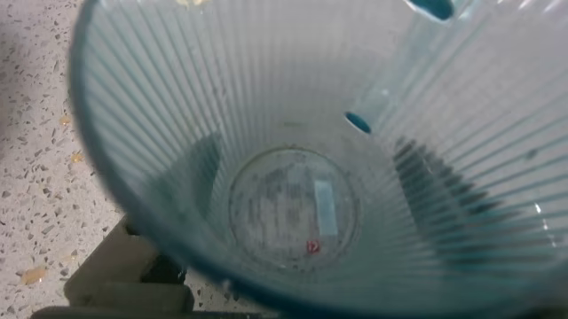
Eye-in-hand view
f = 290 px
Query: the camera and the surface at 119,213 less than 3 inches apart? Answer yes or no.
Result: No.
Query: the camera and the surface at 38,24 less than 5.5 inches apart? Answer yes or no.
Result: No.
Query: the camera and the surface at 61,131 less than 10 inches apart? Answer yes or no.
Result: Yes.
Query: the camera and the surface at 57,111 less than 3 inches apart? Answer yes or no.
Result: No.
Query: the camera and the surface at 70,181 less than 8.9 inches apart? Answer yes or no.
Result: Yes.
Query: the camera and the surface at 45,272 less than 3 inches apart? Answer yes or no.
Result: No.
